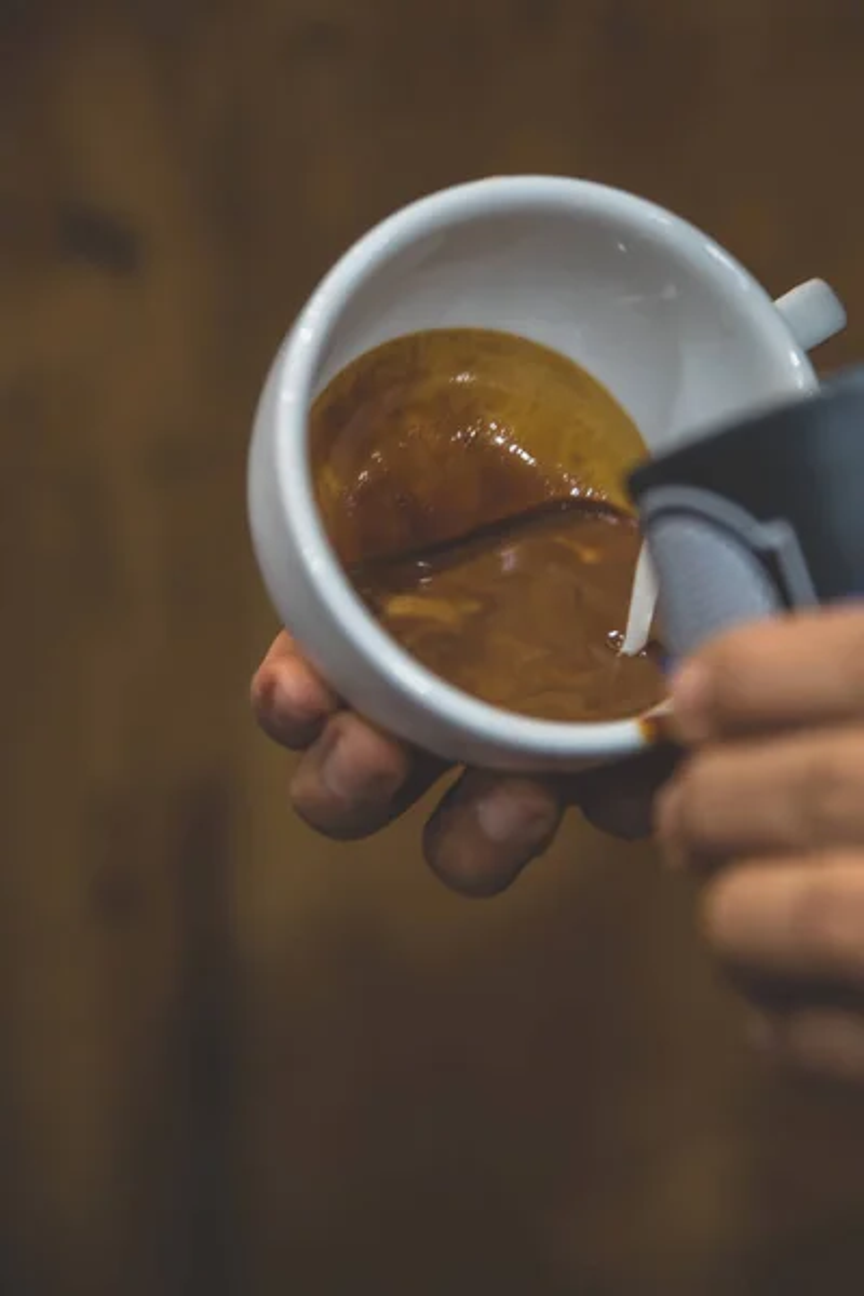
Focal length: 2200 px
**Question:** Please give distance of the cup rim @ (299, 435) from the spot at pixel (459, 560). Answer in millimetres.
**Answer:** Just about 58 mm.

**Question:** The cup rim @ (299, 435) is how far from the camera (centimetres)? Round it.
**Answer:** Close to 37 cm.

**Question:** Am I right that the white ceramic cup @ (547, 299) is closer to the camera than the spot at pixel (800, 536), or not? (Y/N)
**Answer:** N

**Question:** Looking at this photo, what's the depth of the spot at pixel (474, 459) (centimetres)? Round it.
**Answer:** Roughly 43 cm from the viewpoint.

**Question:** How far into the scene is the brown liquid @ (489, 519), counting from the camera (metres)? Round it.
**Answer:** I'd estimate 0.42 m.

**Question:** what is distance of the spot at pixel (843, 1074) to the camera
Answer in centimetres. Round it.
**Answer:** Estimated at 33 cm.

